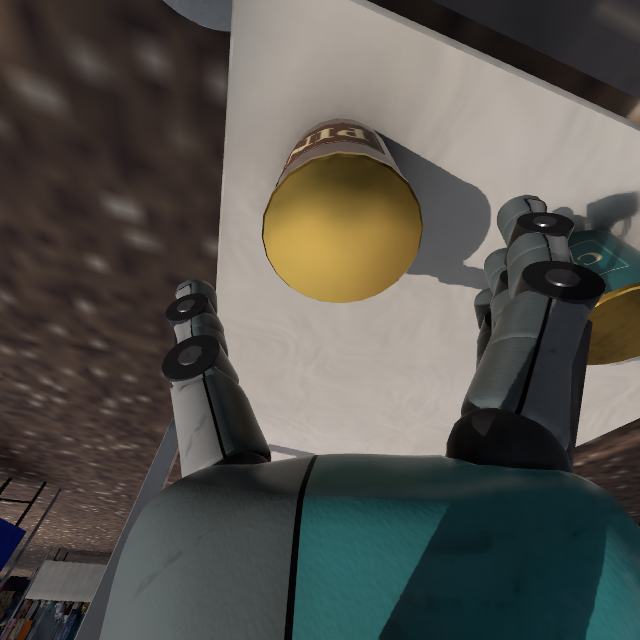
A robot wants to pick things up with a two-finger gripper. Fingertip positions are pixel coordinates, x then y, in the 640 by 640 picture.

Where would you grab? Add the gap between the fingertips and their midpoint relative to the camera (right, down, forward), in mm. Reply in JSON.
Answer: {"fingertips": [[262, 220], [421, 205]], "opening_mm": 90, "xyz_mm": [11, -60, 161]}

